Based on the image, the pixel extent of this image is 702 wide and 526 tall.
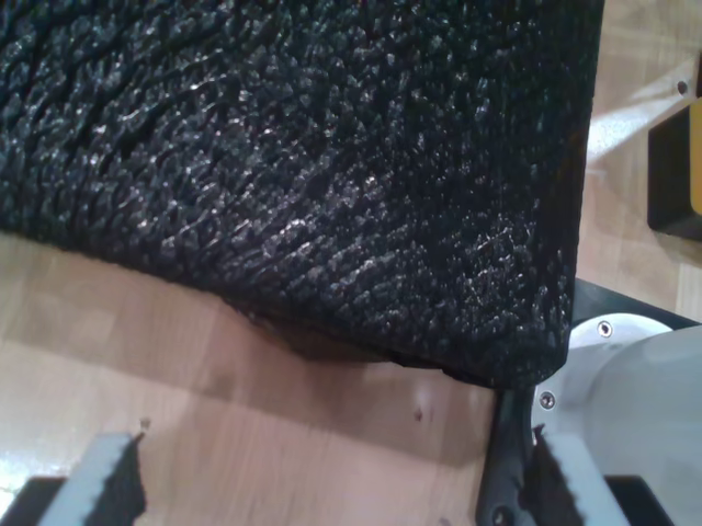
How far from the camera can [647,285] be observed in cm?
39.3

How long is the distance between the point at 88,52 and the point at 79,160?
40mm

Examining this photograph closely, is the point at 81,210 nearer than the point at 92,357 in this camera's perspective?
Yes

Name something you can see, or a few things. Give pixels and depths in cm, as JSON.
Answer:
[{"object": "mat", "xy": [329, 166], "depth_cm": 24.8}]

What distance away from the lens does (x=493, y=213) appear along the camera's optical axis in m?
0.265

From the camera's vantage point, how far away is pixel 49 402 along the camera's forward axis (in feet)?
0.972

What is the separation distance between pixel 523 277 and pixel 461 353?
4.1cm

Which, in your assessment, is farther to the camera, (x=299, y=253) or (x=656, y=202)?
(x=656, y=202)

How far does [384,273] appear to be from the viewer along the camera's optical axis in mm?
246

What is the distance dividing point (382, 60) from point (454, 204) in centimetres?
6.5

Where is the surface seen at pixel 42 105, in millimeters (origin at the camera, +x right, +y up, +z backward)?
(-105, 55, -228)

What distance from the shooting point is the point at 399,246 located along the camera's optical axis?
0.816 ft

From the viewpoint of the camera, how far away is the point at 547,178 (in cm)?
28.2

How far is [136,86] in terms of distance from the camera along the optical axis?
9.32 inches

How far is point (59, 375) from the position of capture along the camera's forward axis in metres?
0.300

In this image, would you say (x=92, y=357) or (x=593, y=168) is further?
(x=593, y=168)

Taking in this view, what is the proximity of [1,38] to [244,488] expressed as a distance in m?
0.209

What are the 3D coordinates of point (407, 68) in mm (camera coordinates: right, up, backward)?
(22, 81, -271)
